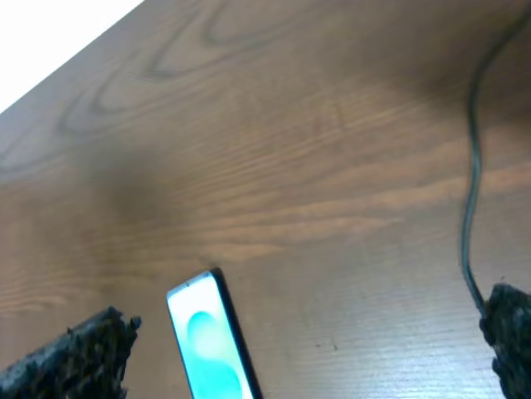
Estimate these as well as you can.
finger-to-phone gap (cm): 28
